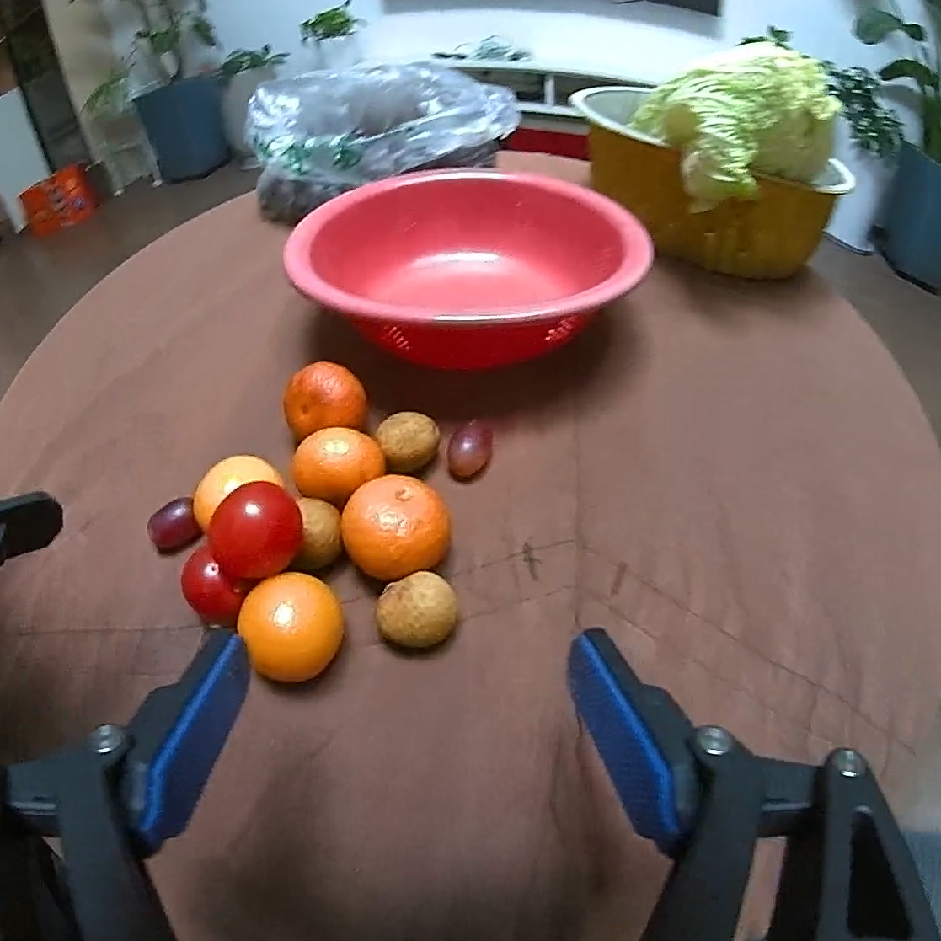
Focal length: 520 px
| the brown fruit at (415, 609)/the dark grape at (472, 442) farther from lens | the dark grape |
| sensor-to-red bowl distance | 31.7 cm |
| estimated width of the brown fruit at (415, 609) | 2.6 cm |
